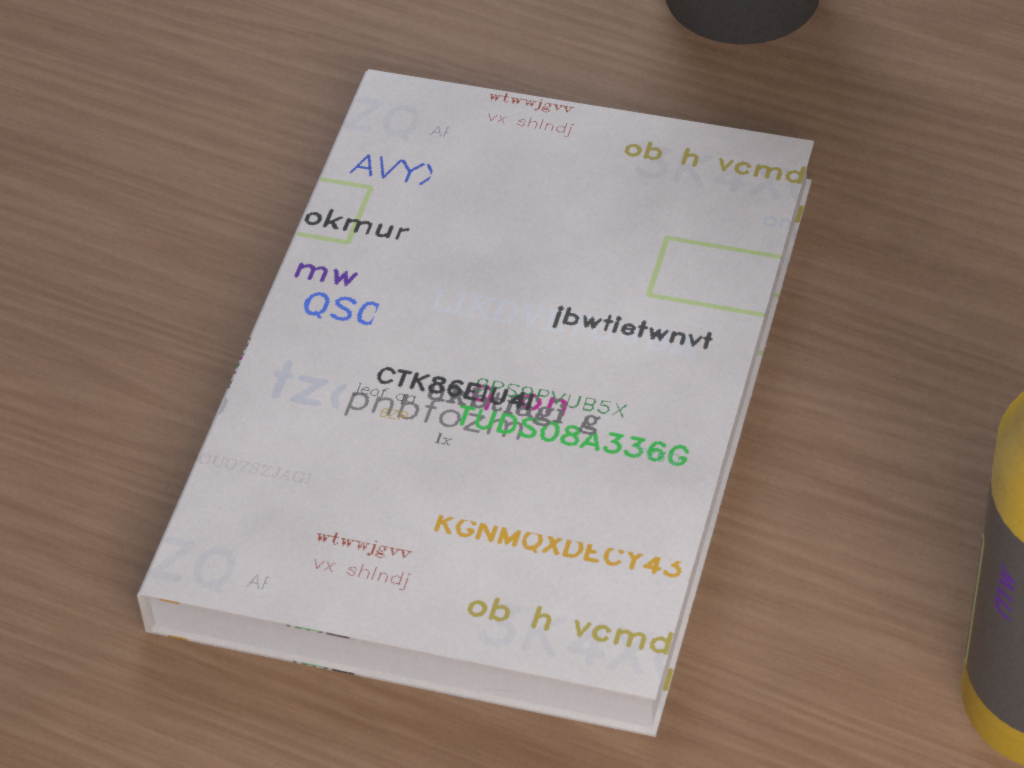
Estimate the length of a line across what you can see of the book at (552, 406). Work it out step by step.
Actual size ~ 15.1 cm
Endpoints: (256, 323), (733, 457)
Size in pixels = sqrt((733 - 256)**2 + (457 - 323)**2) = 495 px
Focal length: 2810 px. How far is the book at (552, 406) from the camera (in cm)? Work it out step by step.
Depth = focal length * actual size / size in pixels = 2810 * 15.1 / 495 = 85.7 cm
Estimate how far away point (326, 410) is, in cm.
83.4
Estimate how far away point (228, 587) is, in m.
0.79
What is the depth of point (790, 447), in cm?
84.2
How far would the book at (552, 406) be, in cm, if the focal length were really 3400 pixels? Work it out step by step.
Depth = focal length * actual size / size in pixels = 3400 * 15.1 / 495 = 103.7 cm
